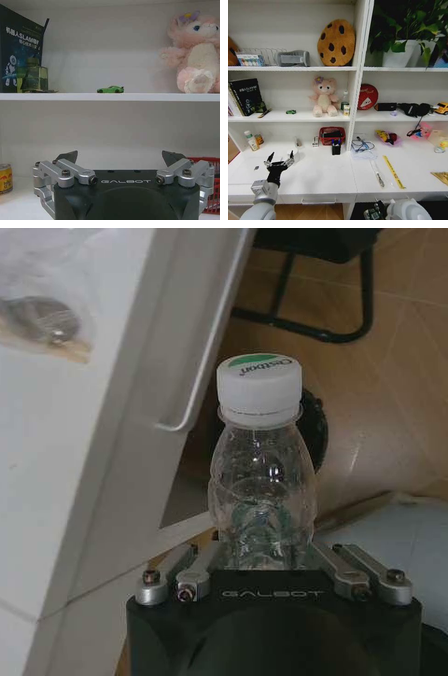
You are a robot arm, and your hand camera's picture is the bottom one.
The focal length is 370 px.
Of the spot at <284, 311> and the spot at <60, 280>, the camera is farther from the spot at <284, 311>.
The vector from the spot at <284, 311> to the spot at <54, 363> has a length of 846 millimeters.
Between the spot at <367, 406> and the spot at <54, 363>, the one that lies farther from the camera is the spot at <367, 406>.
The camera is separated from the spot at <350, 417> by 971 millimeters.
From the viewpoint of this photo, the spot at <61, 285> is 322 millimeters away.
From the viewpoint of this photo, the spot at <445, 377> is 888 millimeters away.
